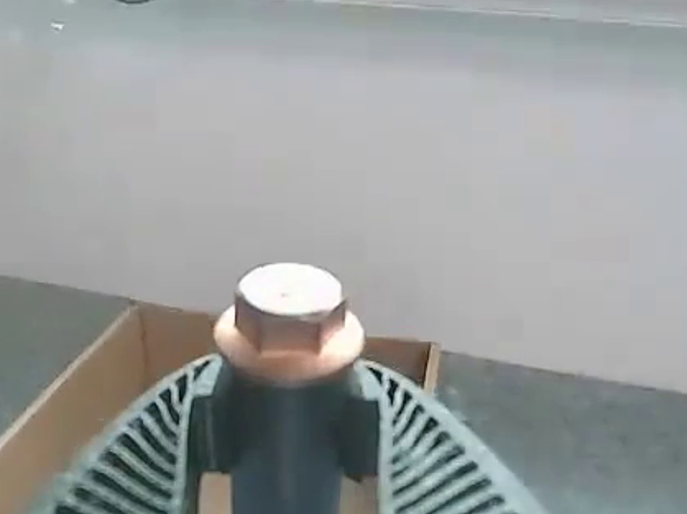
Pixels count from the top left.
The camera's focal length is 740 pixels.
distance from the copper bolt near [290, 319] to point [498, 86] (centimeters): 36.2
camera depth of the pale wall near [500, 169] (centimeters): 45.8
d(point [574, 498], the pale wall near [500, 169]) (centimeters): 19.6
